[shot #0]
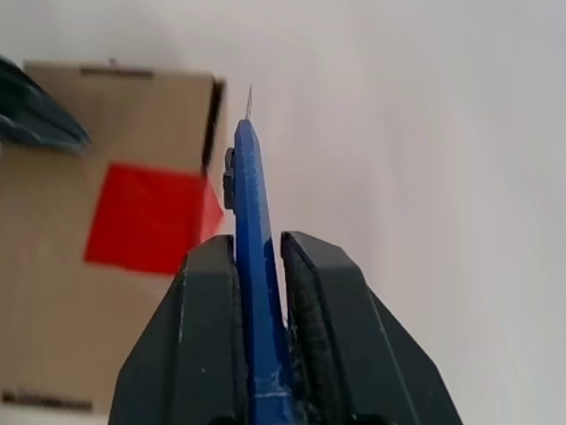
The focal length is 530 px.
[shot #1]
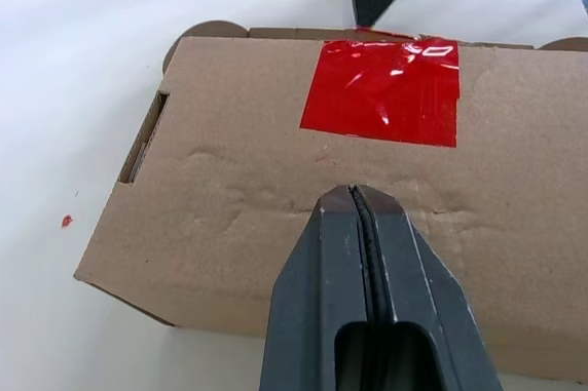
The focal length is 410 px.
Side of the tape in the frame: right.
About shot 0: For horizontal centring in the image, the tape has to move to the right.
